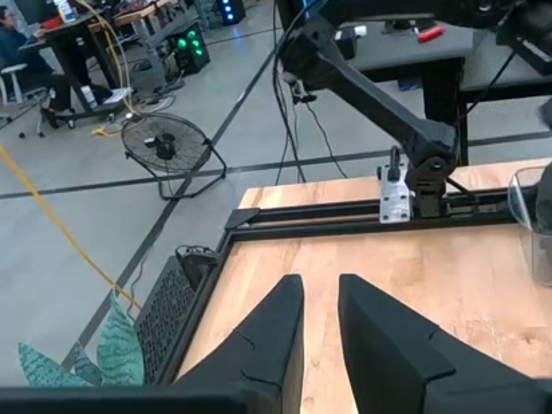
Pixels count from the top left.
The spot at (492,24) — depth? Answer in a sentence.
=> Its depth is about 0.53 m.
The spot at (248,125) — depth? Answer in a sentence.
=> Its depth is about 3.59 m.
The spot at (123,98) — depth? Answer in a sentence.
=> Its depth is about 4.79 m.
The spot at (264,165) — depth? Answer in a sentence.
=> Its depth is about 2.95 m.
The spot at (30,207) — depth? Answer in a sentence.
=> Its depth is about 3.33 m.
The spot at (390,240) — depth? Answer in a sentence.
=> Its depth is about 0.73 m.
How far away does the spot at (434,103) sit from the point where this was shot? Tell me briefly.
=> 1.06 m, roughly.
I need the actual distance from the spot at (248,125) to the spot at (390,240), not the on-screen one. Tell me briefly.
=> Approximately 2.98 m.
